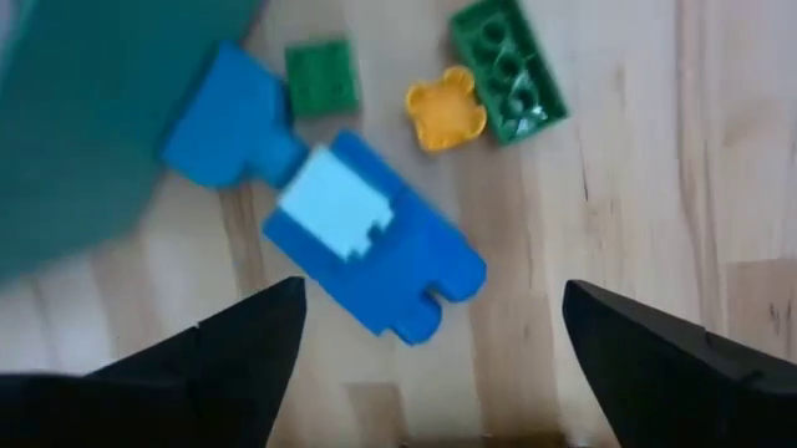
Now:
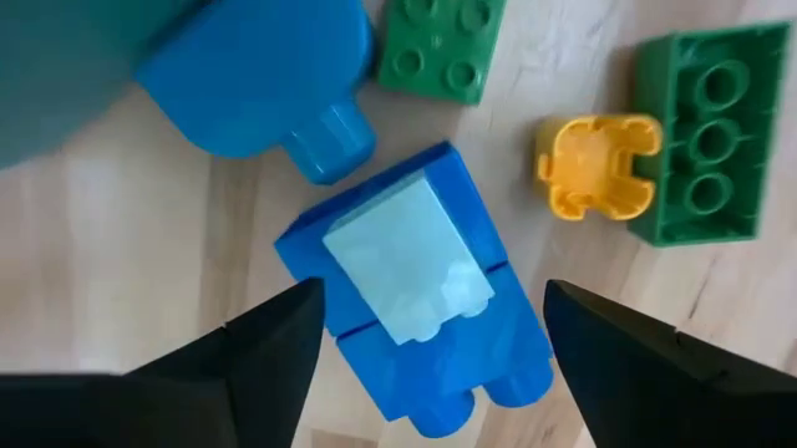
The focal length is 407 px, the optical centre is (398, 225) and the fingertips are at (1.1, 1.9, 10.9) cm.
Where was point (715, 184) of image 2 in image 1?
[526, 91]
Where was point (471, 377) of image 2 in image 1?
[417, 278]
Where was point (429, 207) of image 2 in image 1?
[333, 165]
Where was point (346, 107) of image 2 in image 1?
[279, 132]
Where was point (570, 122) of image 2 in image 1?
[413, 89]
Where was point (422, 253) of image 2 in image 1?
[340, 194]
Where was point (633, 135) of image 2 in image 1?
[459, 81]
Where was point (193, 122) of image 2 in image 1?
[196, 167]
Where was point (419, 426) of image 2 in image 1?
[400, 334]
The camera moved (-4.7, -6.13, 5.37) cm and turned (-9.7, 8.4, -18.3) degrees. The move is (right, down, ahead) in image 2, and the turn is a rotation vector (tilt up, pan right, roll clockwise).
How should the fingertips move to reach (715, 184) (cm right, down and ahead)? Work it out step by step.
Match in image 1: (526, 91)
Lens distortion: small
With the camera's turn undone = (526, 91) rotated by (9.7, -8.4, 18.3) degrees = (516, 58)
Shift in x = 516 - 715 = -199 px
Pixels from centre = 516 - 398 = 118 px
Depth = (focal length * move right - pixels from centre * move ahead) / shift = (407 * (-4.7) - 118 * 5.37) / (-199) = (-1912.9 - 633.66) / (-199) = -2546.56 / (-199) = 12.8 cm
Right of the camera = (x - centre x) * depth / focal length = (715 - 398) * 12.8 / 407 = 10.0 cm
Down from the camera = (y - centre y) * depth / focal length = (184 - 225) * 12.8 / 407 = -1.3 cm
From the fingertips = (right, down, depth) - fingertips = (10.0, -1.3, 12.8) - (1.1, 1.9, 10.9) = (8.9, -3.2, 1.9) cm
Is that point where the fingertips would close? no
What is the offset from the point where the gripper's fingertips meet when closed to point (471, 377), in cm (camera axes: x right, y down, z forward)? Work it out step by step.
Match in image 1: (417, 278)
Lens distortion: small
With the camera's turn undone = (417, 278) rotated by (9.7, -8.4, 18.3) degrees = (351, 204)
Shift in y = 204 - 377 = -173 px
Pixels from centre = 204 - 225 = -21 px
Depth = (focal length * move down - pixels from centre * move ahead) / shift = (407 * (-6.13) - (-21) * 5.37) / (-173) = (-2494.91 - (-112.77)) / (-173) = -2382.14 / (-173) = 13.8 cm
Right of the camera = (x - centre x) * depth / focal length = (471 - 398) * 13.8 / 407 = 2.5 cm
Down from the camera = (y - centre y) * depth / focal length = (377 - 225) * 13.8 / 407 = 5.2 cm
From the fingertips = (right, down, depth) - fingertips = (2.5, 5.2, 13.8) - (1.1, 1.9, 10.9) = (1.4, 3.3, 2.9) cm
Is that point where the fingertips would close? no
